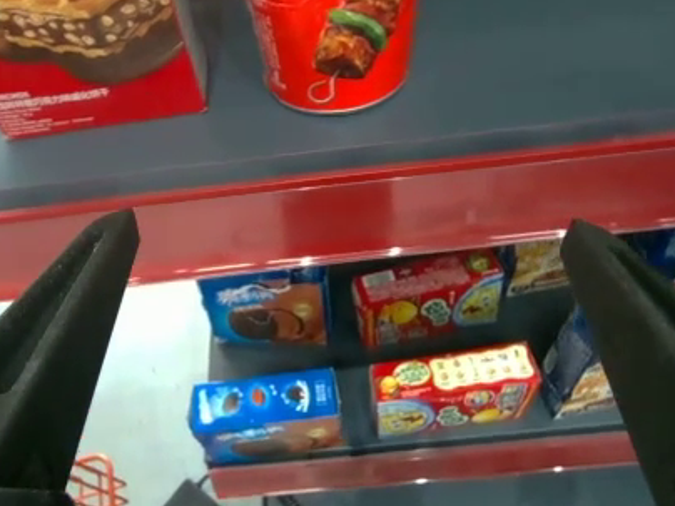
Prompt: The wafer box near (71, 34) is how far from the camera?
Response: 211 millimetres.

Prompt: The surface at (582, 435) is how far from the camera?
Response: 552 millimetres.

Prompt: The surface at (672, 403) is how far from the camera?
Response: 90 millimetres.

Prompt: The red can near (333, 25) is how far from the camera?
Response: 213 millimetres.

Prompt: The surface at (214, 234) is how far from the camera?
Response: 233 millimetres.

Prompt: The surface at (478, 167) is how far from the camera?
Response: 226 millimetres.

